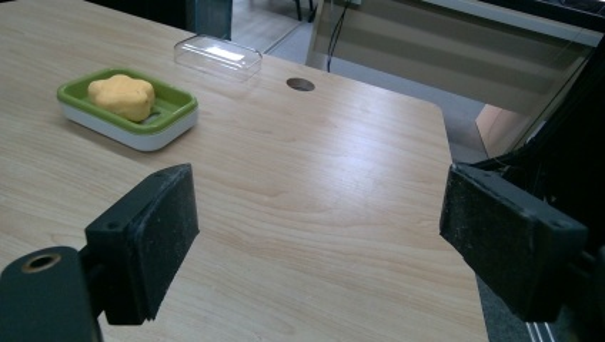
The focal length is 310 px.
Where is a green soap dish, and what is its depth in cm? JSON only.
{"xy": [147, 134], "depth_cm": 31.2}
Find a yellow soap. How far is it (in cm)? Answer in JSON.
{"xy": [123, 94], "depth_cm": 32.8}
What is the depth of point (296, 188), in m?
0.326
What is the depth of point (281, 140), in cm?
38.8
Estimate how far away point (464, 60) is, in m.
1.307
